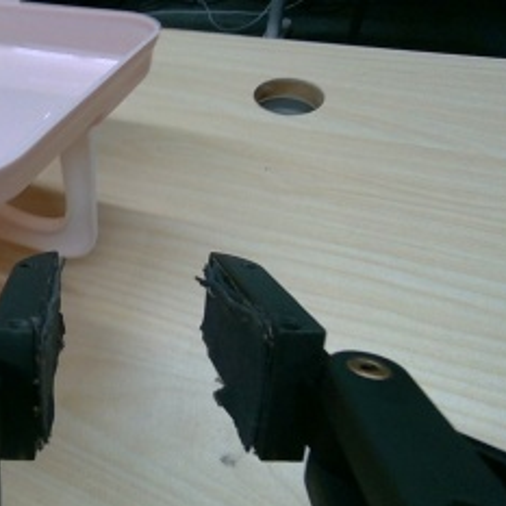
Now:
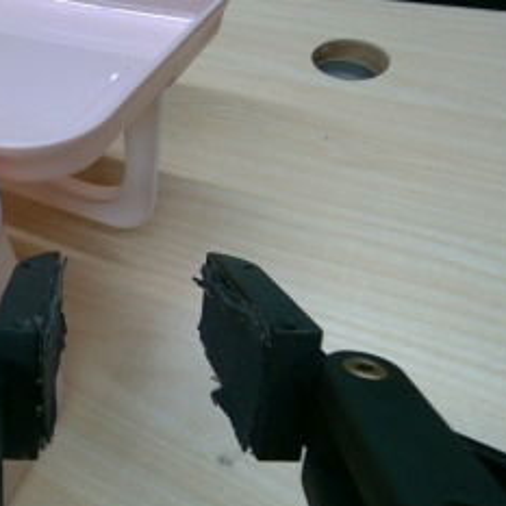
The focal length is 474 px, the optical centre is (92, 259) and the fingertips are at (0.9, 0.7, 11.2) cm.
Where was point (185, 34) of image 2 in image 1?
[110, 73]
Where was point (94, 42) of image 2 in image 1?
[34, 84]
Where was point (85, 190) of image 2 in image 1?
[31, 222]
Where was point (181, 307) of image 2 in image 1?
[134, 334]
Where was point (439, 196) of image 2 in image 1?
[370, 219]
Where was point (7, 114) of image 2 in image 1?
out of view
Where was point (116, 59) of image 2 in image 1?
[49, 98]
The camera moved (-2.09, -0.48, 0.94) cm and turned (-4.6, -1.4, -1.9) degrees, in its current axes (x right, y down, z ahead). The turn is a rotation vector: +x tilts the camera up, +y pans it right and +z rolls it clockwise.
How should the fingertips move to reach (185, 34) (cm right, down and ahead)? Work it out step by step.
Same point in image 1: (110, 73)
Lens distortion: small
With the camera's turn undone = (110, 73) rotated by (4.6, 1.4, 1.9) degrees = (130, 28)
Parallax in x = 130 − 185 = -55 px
Pixels from centre = 130 − 92 = 38 px
Depth = (focal length × move right − pixels from centre × move ahead) / parallax = (474 × (-2.09) − 38 × 0.94) / (-55) = (-990.66 − 35.72) / (-55) = -1026.38 / (-55) = 18.7 cm
Right of the camera = (x − centre x) × depth / focal length = (185 − 92) × 18.7 / 474 = 3.7 cm
Down from the camera = (y − centre y) × depth / focal length = (34 − 259) × 18.7 / 474 = -8.9 cm
From the fingertips = (right, down, depth) − fingertips = (3.7, -8.9, 18.7) − (0.9, 0.7, 11.2) = (2.8, -9.6, 7.5) cm
Is that point where the fingertips would close? no
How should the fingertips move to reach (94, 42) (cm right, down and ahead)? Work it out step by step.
Same point in image 1: (34, 84)
Lens distortion: small
With the camera's turn undone = (34, 84) rotated by (4.6, 1.4, 1.9) degrees = (51, 38)
Parallax in x = 51 − 94 = -43 px
Pixels from centre = 51 − 92 = -41 px
Depth = (focal length × move right − pixels from centre × move ahead) / parallax = (474 × (-2.09) − (-41) × 0.94) / (-43) = (-990.66 − (-38.54)) / (-43) = -952.12 / (-43) = 22.1 cm
Right of the camera = (x − centre x) × depth / focal length = (94 − 92) × 22.1 / 474 = 0.1 cm
Down from the camera = (y − centre y) × depth / focal length = (42 − 259) × 22.1 / 474 = -10.1 cm
From the fingertips = (right, down, depth) − fingertips = (0.1, -10.1, 22.1) − (0.9, 0.7, 11.2) = (-0.8, -10.8, 10.9) cm
Is that point where the fingertips would close? no
